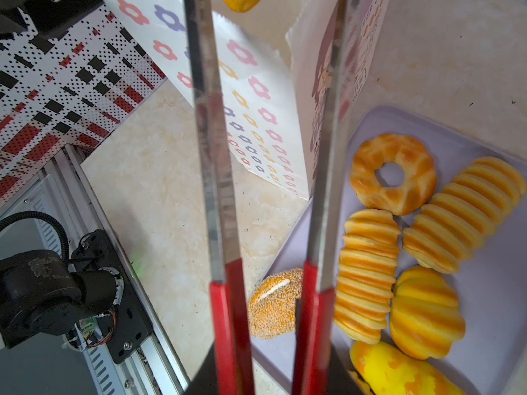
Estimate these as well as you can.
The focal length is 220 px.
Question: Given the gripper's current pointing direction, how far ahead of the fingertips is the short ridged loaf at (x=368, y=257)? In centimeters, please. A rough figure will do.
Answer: 13 cm or so.

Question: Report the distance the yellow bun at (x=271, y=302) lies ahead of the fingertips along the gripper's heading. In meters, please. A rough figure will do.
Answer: 0.12 m in the pointing direction.

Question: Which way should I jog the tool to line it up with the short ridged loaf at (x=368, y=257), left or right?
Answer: It's right for the short ridged loaf at (x=368, y=257).

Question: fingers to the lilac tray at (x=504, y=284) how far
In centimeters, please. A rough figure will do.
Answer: About 32 cm straight-line.

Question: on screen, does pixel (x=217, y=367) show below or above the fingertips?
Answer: In the shot, pixel (x=217, y=367) is below the fingertips.

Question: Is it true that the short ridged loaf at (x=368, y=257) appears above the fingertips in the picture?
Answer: Yes.

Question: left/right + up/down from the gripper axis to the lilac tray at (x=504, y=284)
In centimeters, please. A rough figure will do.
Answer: The alignment correction needed for the lilac tray at (x=504, y=284) in the tool frame is 27 cm to the right and 12 cm down.

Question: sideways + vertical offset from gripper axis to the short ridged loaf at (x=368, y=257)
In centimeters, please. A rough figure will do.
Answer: It's 12 cm to the right and 9 cm down in the gripper's frame.

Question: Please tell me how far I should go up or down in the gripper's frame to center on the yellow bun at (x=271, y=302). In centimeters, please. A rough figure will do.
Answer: In the gripper frame, the vertical correction needed to align with the yellow bun at (x=271, y=302) is 14 cm down.

